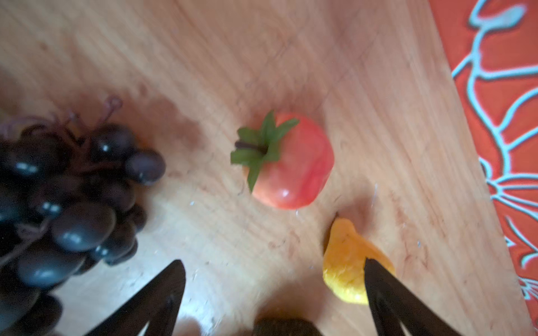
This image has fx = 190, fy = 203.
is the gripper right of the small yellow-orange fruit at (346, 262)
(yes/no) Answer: no
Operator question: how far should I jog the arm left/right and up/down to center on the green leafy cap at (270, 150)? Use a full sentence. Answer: In the plane perpendicular to the gripper's axis, the tool must move to align with the green leafy cap at (270, 150) by 0.0 inches to the left and 1.8 inches up.
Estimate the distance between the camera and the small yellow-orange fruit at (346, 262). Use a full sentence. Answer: From where the picture was taken, the small yellow-orange fruit at (346, 262) is about 5.8 inches away.
